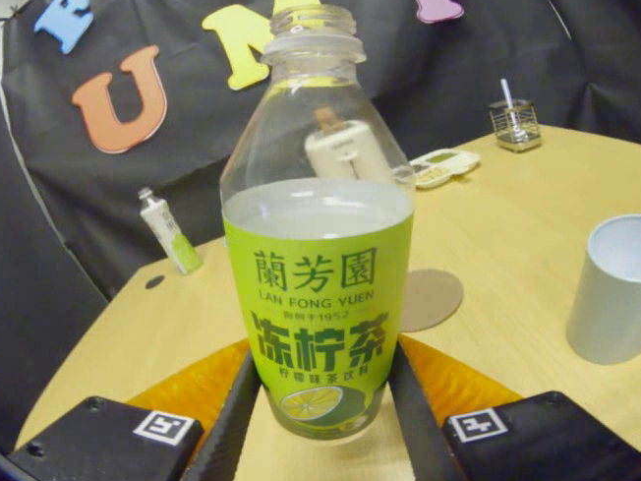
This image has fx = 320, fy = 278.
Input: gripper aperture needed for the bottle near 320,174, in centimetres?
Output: Just about 5.5 centimetres.
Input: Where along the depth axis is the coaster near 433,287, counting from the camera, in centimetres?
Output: Depth: 31.3 centimetres.
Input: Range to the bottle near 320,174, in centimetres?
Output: 8.4 centimetres.
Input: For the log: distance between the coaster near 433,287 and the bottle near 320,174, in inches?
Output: That's roughly 10.8 inches.
